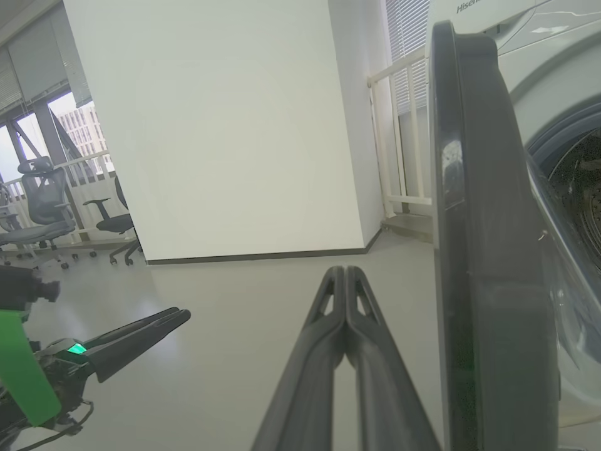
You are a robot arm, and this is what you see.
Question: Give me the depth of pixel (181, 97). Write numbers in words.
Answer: two hundred thirty-five centimetres

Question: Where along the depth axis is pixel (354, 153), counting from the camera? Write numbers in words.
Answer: two hundred two centimetres

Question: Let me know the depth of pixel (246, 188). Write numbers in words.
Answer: two hundred thirty-six centimetres

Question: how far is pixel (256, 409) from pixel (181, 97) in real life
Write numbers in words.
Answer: two hundred twenty centimetres

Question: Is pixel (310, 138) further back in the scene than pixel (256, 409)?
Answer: yes

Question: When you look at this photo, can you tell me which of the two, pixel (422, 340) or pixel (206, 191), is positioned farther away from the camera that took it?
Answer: pixel (206, 191)

